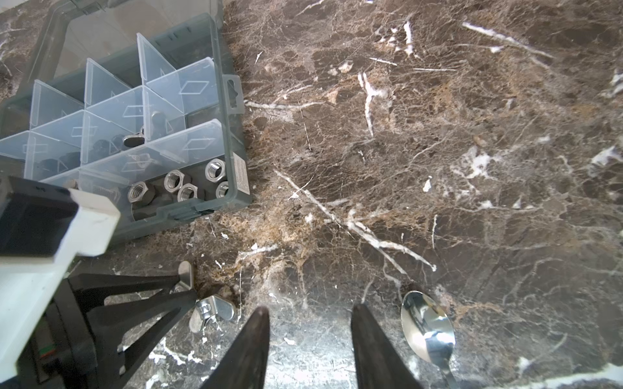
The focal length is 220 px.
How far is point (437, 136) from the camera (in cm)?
20.6
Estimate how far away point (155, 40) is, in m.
0.24
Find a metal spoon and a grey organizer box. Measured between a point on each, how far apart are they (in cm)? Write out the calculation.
Metal spoon: pixel (425, 327), depth ≈ 16.2 cm
Grey organizer box: pixel (236, 138), depth ≈ 21.3 cm
Offset across the image ≈ 21.3 cm
Depth offset = 21.3 - 16.2 = 5.1 cm
Distance = sqrt(offset across the image^2 + depth offset^2) = sqrt(21.3^2 + 5.1^2) = 21.9 cm
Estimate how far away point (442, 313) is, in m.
0.17
